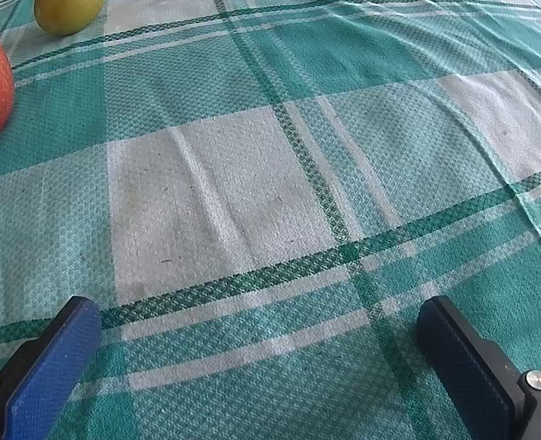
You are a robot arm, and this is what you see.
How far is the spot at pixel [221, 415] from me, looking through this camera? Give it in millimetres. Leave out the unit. 95
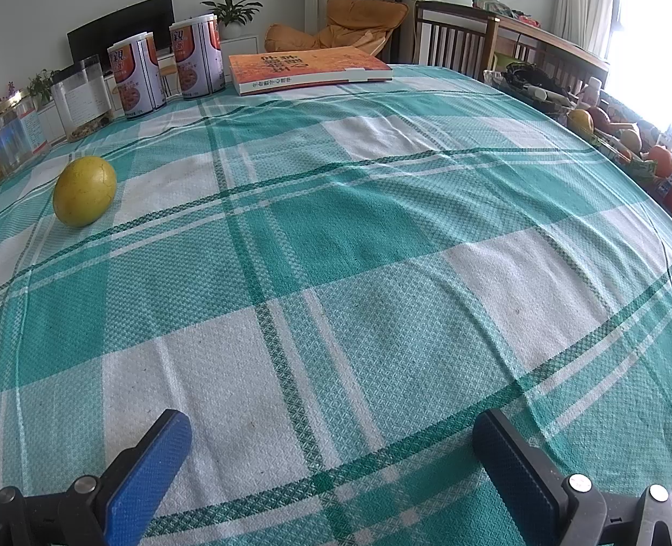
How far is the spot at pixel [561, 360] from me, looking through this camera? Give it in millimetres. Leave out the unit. 120
